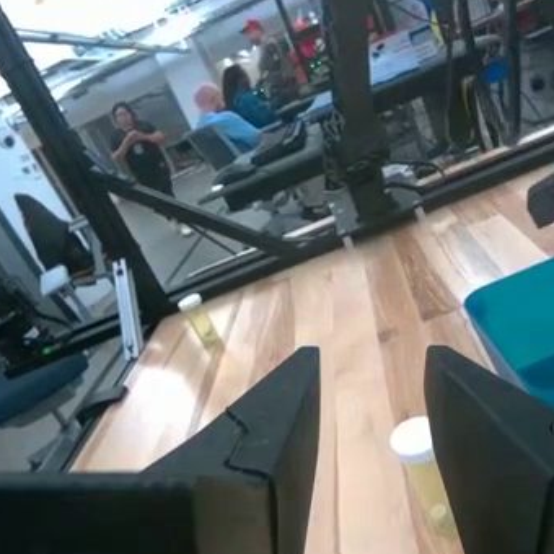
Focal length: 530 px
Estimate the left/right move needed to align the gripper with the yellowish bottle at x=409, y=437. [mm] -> My estimate is 32mm right.
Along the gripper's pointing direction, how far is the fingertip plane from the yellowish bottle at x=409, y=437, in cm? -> About 12.2cm.
